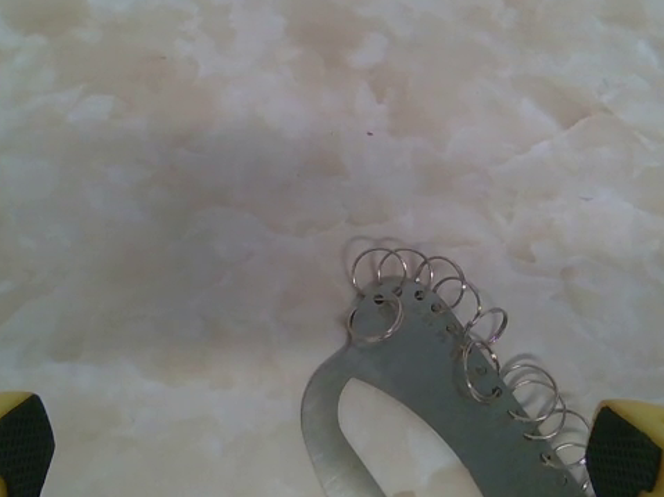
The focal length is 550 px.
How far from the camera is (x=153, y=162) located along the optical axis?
232 millimetres

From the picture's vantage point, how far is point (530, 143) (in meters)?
0.27

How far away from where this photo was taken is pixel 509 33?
0.29m

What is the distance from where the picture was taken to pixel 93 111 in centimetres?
23.4

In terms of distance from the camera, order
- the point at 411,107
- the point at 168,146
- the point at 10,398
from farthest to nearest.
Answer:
the point at 411,107
the point at 168,146
the point at 10,398

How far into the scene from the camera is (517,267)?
246 mm

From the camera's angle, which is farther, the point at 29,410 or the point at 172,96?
the point at 172,96

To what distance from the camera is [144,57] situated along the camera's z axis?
246 millimetres

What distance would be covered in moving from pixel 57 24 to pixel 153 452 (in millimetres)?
194

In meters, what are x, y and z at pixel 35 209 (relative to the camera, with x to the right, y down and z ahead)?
(-0.121, -0.016, 0.217)

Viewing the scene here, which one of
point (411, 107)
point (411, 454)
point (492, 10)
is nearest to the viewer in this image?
point (411, 454)

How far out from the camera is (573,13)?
0.983 ft

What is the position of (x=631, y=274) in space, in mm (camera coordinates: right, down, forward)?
(138, 12, 255)

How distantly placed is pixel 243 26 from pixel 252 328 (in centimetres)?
14.7

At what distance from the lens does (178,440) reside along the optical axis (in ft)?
0.66

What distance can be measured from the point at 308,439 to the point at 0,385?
0.12 meters

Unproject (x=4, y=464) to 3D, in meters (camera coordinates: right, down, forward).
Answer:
(-0.050, 0.033, 0.082)

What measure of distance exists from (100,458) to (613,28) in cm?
32.9

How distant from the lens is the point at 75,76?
23.7cm

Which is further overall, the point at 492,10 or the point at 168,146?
the point at 492,10

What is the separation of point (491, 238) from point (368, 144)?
71 mm

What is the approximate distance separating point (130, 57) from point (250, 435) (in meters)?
0.17

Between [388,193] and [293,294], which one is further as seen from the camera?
[388,193]
